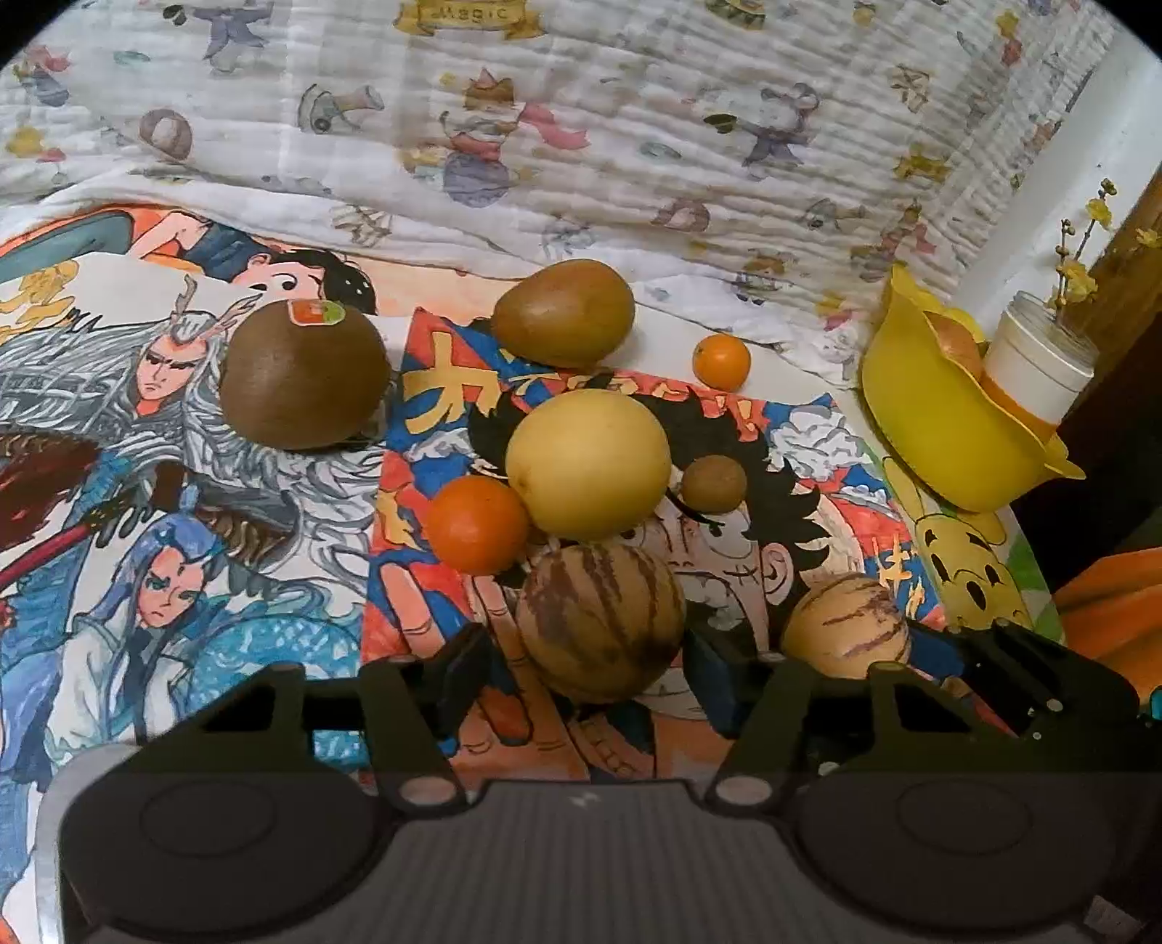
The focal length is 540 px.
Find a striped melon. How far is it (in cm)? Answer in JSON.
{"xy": [600, 621], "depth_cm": 14.2}
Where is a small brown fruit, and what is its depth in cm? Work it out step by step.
Location: (714, 483)
Edge pixels: (713, 454), (713, 515)
Apparent span = 515 − 454 = 61 px
Physical span ≈ 2.6 cm
Depth = focal length × physical span / apparent span = 540 × 2.6 / 61 = 23.0 cm
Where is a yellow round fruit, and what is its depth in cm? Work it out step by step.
Location: (589, 465)
Edge pixels: (525, 505), (659, 422)
Apparent span = √((659 − 525)² + (505 − 422)²) = 158 px
Physical span ≈ 5.5 cm
Depth = focal length × physical span / apparent span = 540 × 5.5 / 158 = 18.8 cm
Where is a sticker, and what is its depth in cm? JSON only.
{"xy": [317, 314], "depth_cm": 15.9}
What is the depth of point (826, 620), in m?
0.185
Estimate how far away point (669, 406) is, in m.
0.279
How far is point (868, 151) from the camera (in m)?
0.257
